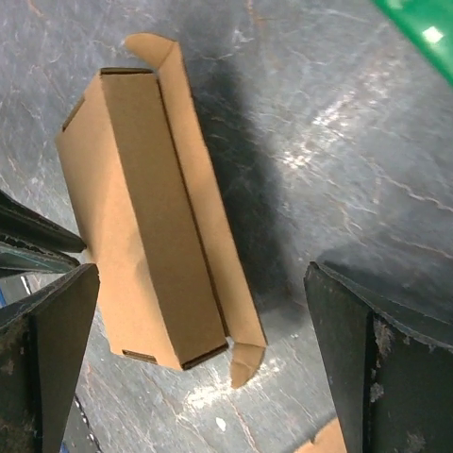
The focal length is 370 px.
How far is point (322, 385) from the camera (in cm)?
15.9
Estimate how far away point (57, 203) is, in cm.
27.7
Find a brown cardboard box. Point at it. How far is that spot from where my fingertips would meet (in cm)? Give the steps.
Where the fingertips would meet: pixel (200, 272), depth ≈ 14.9 cm
Brown cardboard box: pixel (175, 294), depth ≈ 15.6 cm
Ahead = object depth − fingertip depth = 15.6 − 14.9 = 0.7 cm
Right of the fingertips ≈ -1.1 cm
Down from the fingertips ≈ 1.0 cm
Straight-line distance = √(ahead² + right² + down²) = √(0.7² + (-1.1)² + 1.0²) = 1.6 cm
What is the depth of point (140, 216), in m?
0.15
